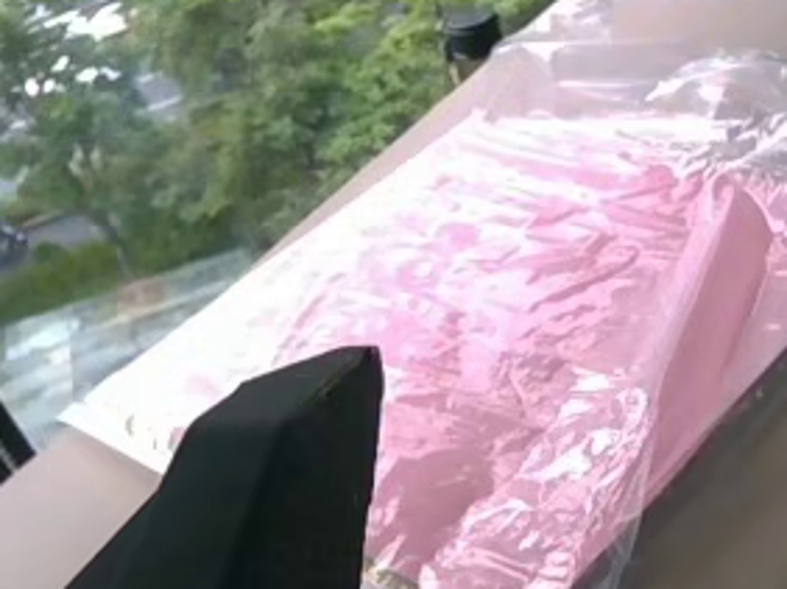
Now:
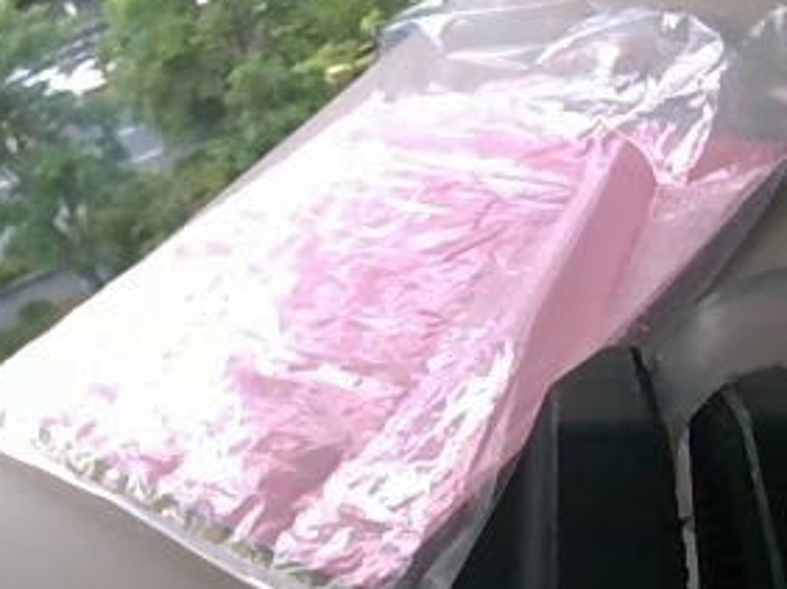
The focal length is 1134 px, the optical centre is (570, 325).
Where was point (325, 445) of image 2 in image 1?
[458, 480]
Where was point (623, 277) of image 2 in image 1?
[745, 332]
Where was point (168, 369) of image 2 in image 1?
hidden
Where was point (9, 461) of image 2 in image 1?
[141, 469]
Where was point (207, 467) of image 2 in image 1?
hidden
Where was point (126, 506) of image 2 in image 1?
hidden
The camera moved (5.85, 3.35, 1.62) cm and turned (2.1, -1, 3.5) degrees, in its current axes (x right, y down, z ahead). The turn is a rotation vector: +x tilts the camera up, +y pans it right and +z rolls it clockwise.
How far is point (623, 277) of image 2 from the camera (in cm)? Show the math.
Match in image 1: (745, 332)
Lens distortion: small
With the camera's turn undone = (745, 332) rotated by (-2.1, 1, -3.5) degrees = (767, 362)
Parallax in x = 767 - 623 = 144 px
Pixels from centre = 767 - 570 = 197 px
Depth = (focal length × move right - pixels from centre × move ahead) / parallax = (1134 × 5.85 - 197 × 1.62) / 144 = (6633.9 - 319.14) / 144 = 6314.76 / 144 = 43.9 cm
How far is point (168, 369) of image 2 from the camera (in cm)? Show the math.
Match in image 1: hidden, so can't triangulate
Depth by eye ≈ 47.0 cm
